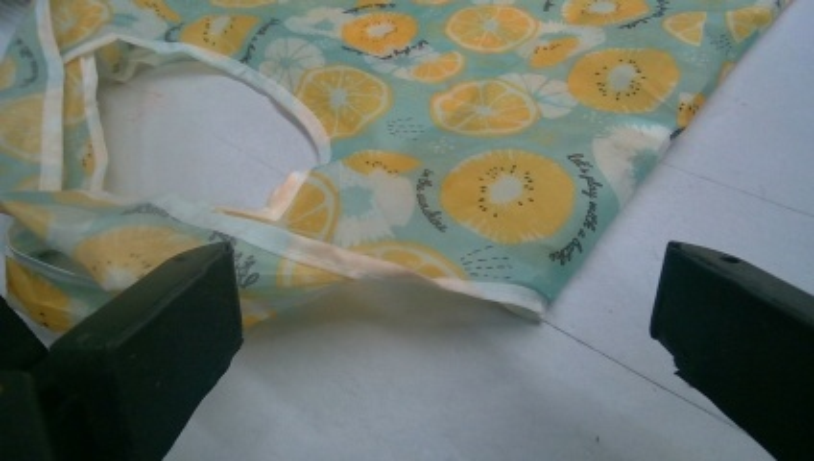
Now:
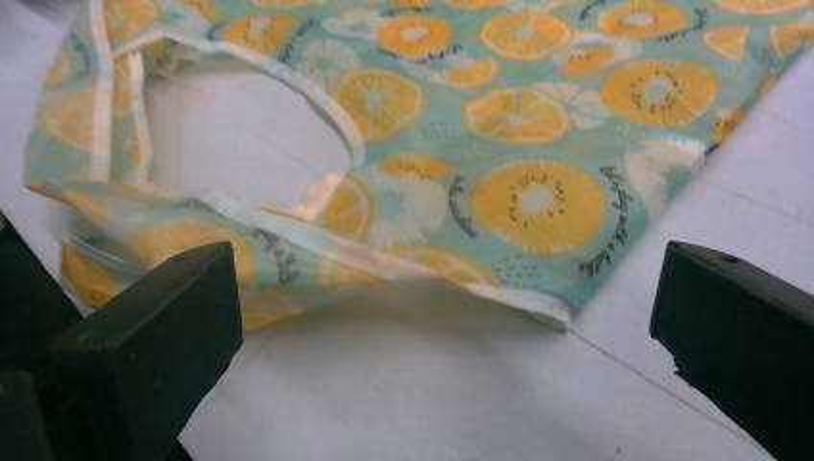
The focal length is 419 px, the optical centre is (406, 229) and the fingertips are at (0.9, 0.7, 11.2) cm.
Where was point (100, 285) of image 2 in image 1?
[50, 300]
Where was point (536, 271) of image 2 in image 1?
[507, 262]
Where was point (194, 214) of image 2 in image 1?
[147, 219]
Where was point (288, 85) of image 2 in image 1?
[252, 86]
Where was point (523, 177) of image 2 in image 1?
[491, 168]
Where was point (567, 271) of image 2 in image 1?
[538, 261]
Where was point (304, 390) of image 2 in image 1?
[275, 399]
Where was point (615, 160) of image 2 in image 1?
[582, 147]
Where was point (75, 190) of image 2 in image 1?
[18, 200]
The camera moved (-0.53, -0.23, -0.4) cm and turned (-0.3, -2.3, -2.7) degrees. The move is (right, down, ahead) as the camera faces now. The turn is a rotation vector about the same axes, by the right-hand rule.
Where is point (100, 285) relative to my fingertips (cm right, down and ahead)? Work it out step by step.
Same point in image 1: (50, 300)
Lens distortion: small
Corrected for the turn = (50, 300) rotated by (0.3, 2.3, 2.7) degrees = (76, 280)
Parallax in x = 76 - 100 = -24 px
Pixels from centre = 76 - 406 = -330 px
Depth = (focal length * move right - pixels from centre * move ahead) / parallax = (419 * (-0.53) - (-330) * (-0.4)) / (-24) = (-222.07 - 132) / (-24) = -354.07 / (-24) = 14.8 cm
Right of the camera = (x - centre x) * depth / focal length = (100 - 406) * 14.8 / 419 = -10.8 cm
Down from the camera = (y - centre y) * depth / focal length = (285 - 229) * 14.8 / 419 = 2.0 cm
From the fingertips = (right, down, depth) - fingertips = (-10.8, 2.0, 14.8) - (0.9, 0.7, 11.2) = (-11.7, 1.3, 3.6) cm
Would the fingertips close on that exact spot? no
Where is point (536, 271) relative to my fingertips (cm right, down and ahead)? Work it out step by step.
Same point in image 1: (507, 262)
Lens distortion: small
Corrected for the turn = (507, 262) rotated by (0.3, 2.3, 2.7) degrees = (523, 265)
Parallax in x = 523 - 536 = -13 px
Pixels from centre = 523 - 406 = 117 px
Depth = (focal length * move right - pixels from centre * move ahead) / parallax = (419 * (-0.53) - 117 * (-0.4)) / (-13) = (-222.07 - (-46.8)) / (-13) = -175.27 / (-13) = 13.5 cm
Right of the camera = (x - centre x) * depth / focal length = (536 - 406) * 13.5 / 419 = 4.2 cm
Down from the camera = (y - centre y) * depth / focal length = (271 - 229) * 13.5 / 419 = 1.4 cm
From the fingertips = (right, down, depth) - fingertips = (4.2, 1.4, 13.5) - (0.9, 0.7, 11.2) = (3.3, 0.7, 2.3) cm
Would the fingertips close on that exact spot? no
